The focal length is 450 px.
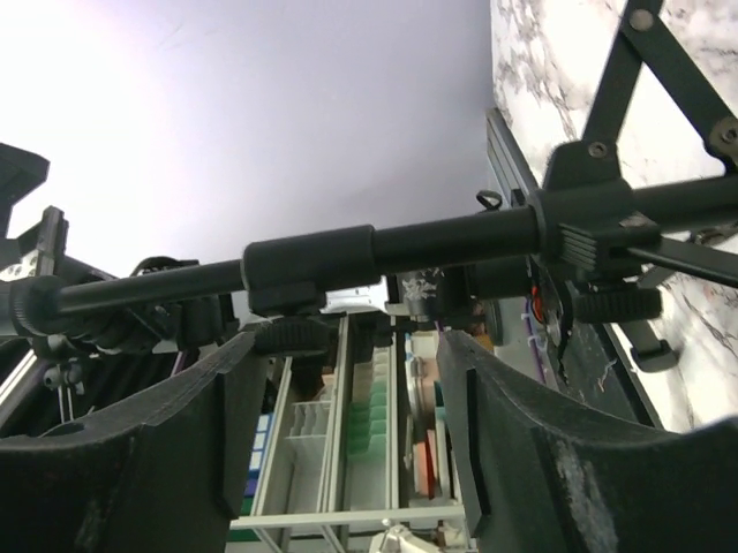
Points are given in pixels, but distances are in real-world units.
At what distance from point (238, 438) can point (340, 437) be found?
7.542ft

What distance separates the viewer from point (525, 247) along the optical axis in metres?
0.122

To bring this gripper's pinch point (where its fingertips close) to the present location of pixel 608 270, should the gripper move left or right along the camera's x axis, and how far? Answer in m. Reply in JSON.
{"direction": "right", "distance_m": 0.064}

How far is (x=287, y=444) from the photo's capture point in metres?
2.361

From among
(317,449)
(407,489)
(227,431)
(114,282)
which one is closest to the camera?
(227,431)

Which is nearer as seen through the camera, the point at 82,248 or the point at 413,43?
the point at 413,43

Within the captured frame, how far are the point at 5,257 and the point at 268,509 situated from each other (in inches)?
81.22

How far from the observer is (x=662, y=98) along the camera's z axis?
0.607ft

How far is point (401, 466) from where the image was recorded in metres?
2.187

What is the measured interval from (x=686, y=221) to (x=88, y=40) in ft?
2.407

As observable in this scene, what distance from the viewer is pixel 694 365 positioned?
18.9cm

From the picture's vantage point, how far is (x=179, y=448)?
0.076 meters

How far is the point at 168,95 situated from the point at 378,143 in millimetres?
309

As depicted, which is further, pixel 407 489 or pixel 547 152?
pixel 407 489

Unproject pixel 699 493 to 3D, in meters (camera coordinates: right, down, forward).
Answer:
(0.025, 0.017, 0.035)

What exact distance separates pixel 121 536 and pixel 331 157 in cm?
67.3

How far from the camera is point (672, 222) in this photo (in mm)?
115

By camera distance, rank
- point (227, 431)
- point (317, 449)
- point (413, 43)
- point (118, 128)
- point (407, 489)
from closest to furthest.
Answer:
1. point (227, 431)
2. point (413, 43)
3. point (118, 128)
4. point (407, 489)
5. point (317, 449)

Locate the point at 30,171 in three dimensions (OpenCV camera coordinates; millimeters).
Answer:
(-261, -82, 342)

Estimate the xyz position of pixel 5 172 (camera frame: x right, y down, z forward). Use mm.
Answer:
(-271, -79, 331)

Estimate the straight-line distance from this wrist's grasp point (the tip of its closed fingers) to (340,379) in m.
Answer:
2.429

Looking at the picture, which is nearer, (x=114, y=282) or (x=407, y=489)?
(x=114, y=282)

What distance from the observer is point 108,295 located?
0.530 ft

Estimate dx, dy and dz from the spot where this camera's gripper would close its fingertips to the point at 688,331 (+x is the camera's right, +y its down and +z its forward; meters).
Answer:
(0.140, 0.002, 0.040)

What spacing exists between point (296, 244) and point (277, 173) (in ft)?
2.034

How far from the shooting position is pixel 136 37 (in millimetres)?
594

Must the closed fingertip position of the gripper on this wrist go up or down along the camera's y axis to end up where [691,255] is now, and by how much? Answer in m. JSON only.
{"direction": "up", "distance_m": 0.025}
